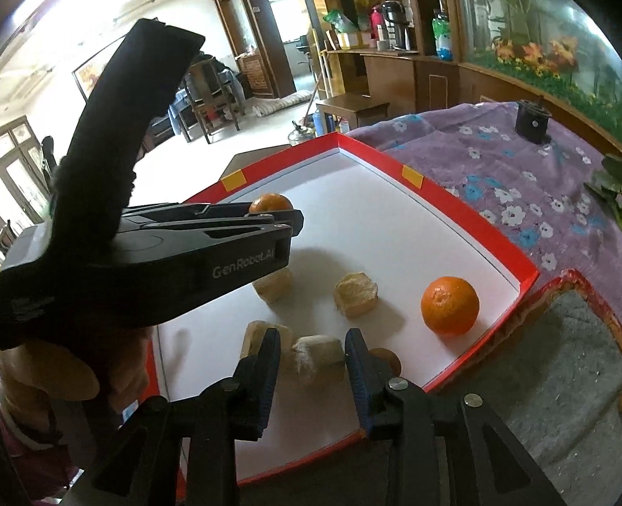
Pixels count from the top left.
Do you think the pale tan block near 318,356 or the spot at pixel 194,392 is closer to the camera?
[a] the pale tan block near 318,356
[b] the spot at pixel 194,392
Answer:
[a]
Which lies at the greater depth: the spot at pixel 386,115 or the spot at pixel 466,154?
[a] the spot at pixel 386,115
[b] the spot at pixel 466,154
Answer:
[a]
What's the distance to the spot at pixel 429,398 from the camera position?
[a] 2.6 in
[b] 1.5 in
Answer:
[a]
